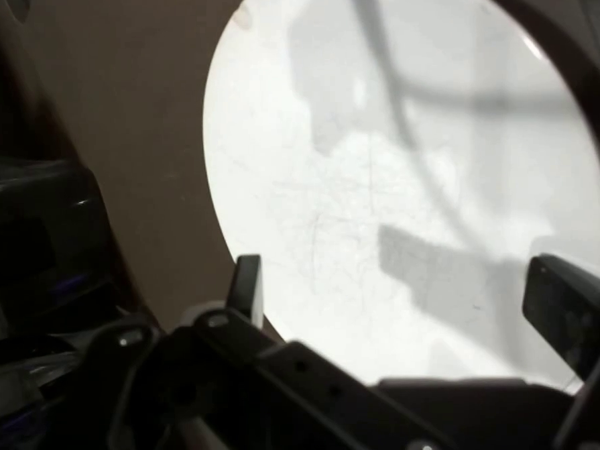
Question: Which one is farther, camera-wise: the surface at <594, 58> or the surface at <35, 441>?
Answer: The surface at <35, 441>

Question: Quick one: the surface at <247, 265> or the surface at <322, 73>, which is farther out from the camera?
Answer: The surface at <322, 73>

Question: How much more distant from the viewpoint is the surface at <317, 336> than the surface at <411, 235>? Round it. Write numbers in words.
Answer: Two inches

Question: depth of the surface at <474, 324>
Round it. Write numbers in words.
Answer: Eight inches

Question: Give the 3D distance separating the surface at <594, 58> and the surface at <317, 336>. Round it. Write numbers in words.
Answer: Seven inches

Question: If you measured straight from the surface at <411, 235> to the surface at <35, 441> with a ruler, what would you get? Round it. Write numbers in words.
Answer: Seventeen inches

